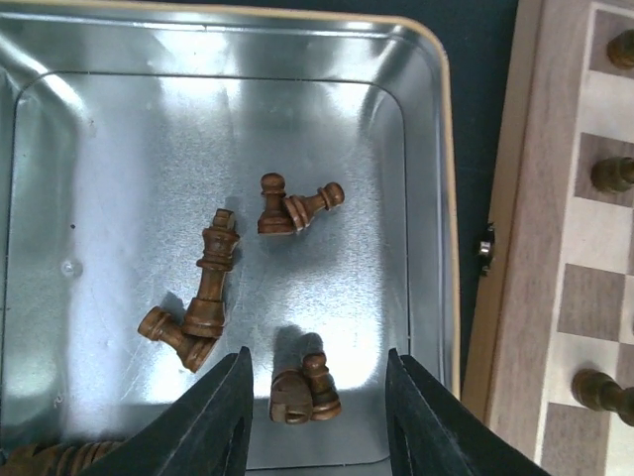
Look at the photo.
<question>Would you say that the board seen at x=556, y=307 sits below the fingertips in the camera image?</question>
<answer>no</answer>
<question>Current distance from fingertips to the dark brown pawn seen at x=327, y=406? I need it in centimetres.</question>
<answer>7.7 centimetres</answer>
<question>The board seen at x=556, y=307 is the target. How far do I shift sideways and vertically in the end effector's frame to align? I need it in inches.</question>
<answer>right: 4.1 inches, then down: 1.2 inches</answer>
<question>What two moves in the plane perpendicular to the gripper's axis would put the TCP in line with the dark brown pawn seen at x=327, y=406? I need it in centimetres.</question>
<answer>right: 0.3 centimetres, then down: 6.2 centimetres</answer>
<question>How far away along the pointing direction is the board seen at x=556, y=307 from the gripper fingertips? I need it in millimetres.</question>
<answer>71 millimetres</answer>
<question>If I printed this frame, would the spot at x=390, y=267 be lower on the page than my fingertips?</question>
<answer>no</answer>
